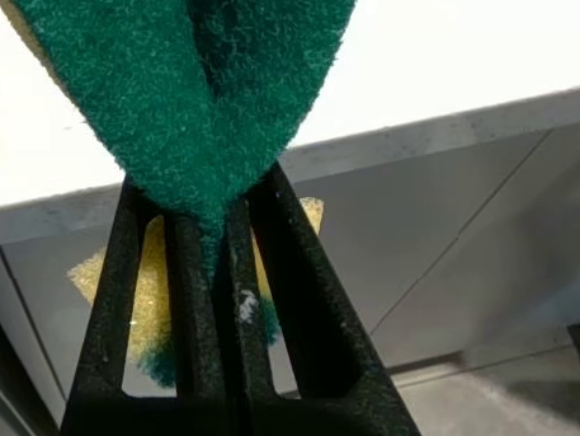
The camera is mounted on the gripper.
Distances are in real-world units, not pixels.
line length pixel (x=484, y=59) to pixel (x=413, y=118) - 0.047 m
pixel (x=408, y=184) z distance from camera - 0.511 m
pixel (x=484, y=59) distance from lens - 0.403 m
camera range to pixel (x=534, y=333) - 1.151 m
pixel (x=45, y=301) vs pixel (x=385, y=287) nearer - Pixel (x=45, y=301)
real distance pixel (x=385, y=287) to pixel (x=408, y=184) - 0.230 m
